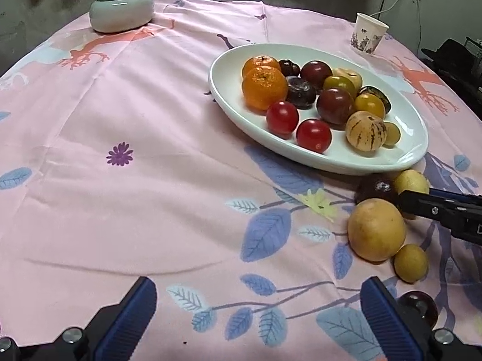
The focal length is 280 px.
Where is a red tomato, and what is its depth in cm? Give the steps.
Pixel: (313, 132)
Edge pixels: (297, 131), (331, 138)
Size in the image = sqrt((331 - 297)^2 + (138 - 131)^2) = 35 px
Real size ≈ 3.0 cm
Distance from the camera = focal length * real size / size in the image = 280 * 3.0 / 35 = 24.0 cm
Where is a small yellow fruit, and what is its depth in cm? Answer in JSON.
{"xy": [411, 261], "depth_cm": 17.0}
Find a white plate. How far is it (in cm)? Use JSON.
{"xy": [230, 71], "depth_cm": 29.5}
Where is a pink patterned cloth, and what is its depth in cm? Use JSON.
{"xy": [98, 169], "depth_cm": 20.4}
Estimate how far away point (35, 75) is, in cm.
28.4
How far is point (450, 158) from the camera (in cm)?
30.1
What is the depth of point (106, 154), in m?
0.216
